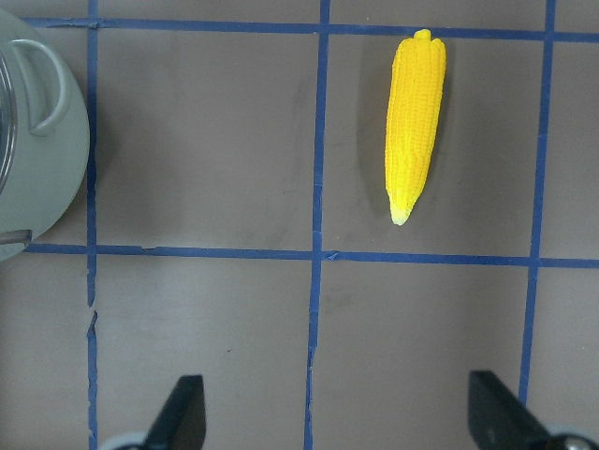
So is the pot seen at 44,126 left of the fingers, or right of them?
left

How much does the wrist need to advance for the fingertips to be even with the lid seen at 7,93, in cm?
approximately 17.2 centimeters

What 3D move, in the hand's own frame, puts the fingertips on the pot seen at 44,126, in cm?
left: 21.4 centimeters; up: 11.7 centimeters; forward: 18.8 centimeters

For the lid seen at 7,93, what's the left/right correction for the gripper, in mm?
left: 231 millimeters

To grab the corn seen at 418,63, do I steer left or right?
right

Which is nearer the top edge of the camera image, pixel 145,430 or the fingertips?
the fingertips

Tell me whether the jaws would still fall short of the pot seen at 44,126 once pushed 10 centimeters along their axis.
yes

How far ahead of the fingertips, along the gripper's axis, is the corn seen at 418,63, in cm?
approximately 26.7 centimeters

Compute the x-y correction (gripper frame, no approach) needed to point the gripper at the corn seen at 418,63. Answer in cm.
right: 9.5 centimeters; up: 18.4 centimeters

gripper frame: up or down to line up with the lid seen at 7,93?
up

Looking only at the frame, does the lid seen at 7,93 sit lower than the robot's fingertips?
no

